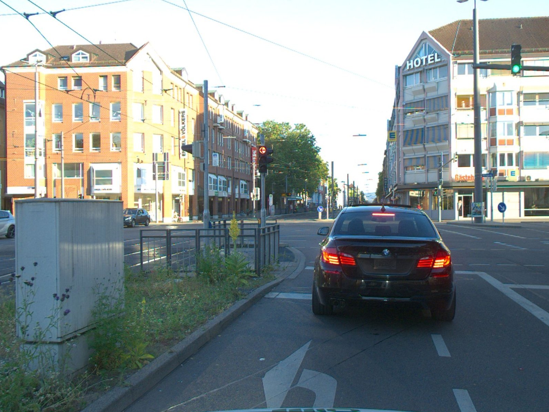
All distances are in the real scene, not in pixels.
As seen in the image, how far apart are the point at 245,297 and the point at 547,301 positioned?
487cm

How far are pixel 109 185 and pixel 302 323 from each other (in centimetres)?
5857

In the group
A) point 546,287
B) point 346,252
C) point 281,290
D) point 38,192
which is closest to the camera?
point 346,252

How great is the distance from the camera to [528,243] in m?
22.1

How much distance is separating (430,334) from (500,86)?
186 ft

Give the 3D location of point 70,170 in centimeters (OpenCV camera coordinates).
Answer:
(-2457, -411, 6732)

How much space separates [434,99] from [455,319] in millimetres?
56149

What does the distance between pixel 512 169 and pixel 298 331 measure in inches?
2213

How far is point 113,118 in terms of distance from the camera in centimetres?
6752

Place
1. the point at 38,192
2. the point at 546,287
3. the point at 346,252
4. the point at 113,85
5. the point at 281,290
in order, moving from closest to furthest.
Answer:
the point at 346,252 → the point at 281,290 → the point at 546,287 → the point at 38,192 → the point at 113,85

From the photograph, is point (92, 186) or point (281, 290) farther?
point (92, 186)

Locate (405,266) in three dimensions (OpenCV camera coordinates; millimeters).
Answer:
(1556, 686, 6564)

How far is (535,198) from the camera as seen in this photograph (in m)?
62.9

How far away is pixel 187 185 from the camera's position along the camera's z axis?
2850 inches

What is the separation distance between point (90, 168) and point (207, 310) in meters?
59.4

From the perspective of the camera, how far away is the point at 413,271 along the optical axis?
6460 millimetres

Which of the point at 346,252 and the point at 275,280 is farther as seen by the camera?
the point at 275,280

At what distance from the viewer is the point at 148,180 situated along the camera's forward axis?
63.6 m

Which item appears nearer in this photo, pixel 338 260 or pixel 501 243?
pixel 338 260

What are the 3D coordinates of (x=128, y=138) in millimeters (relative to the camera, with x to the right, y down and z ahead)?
(-16430, -7194, 62836)

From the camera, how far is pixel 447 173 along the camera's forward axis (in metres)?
58.3

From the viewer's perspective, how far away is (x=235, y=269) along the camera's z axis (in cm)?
1013

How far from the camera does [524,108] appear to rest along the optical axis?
57492 mm
